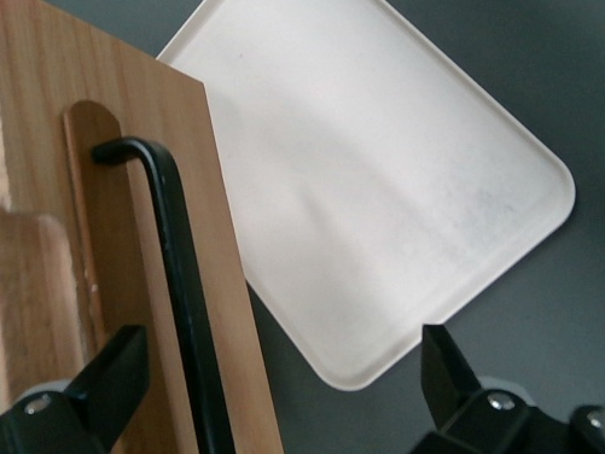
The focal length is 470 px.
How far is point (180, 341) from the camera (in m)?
0.154
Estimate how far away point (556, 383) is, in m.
0.351
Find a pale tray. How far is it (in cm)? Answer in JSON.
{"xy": [388, 188], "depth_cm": 40.4}
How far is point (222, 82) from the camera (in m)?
0.470
